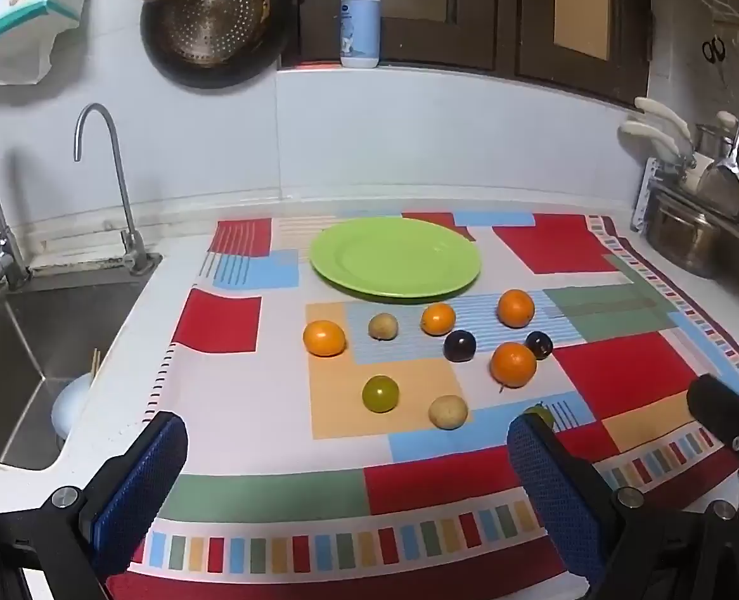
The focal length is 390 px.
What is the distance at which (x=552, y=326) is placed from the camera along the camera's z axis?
40.1cm

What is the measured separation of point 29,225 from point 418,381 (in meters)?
0.73

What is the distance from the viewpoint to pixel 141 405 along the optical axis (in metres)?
0.28

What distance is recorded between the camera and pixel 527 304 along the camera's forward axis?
0.38m

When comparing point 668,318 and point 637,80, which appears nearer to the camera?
point 668,318

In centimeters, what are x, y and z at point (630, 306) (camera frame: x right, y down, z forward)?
(35.6, 0.8, 44.2)

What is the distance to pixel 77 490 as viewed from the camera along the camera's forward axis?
6.0 cm

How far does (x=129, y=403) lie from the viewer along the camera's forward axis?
0.28 metres

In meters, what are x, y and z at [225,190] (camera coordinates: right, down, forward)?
(-0.224, -0.174, 0.566)

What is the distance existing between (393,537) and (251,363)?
7.86 inches

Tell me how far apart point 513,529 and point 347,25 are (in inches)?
24.30

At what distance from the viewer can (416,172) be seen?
601 millimetres

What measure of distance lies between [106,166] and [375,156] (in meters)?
0.44

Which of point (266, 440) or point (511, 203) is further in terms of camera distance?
point (511, 203)

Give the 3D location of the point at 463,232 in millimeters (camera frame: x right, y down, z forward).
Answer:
(149, -106, 598)

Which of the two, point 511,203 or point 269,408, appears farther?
point 511,203

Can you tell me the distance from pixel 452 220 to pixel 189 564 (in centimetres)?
57.5

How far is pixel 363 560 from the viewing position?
195mm

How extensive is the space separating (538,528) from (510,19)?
72.7 centimetres

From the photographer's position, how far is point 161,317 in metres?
0.39

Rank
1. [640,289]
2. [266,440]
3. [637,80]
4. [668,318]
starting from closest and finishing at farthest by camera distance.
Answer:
[266,440], [668,318], [640,289], [637,80]

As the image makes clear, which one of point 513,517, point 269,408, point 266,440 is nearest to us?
point 513,517

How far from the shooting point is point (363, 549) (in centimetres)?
20.1
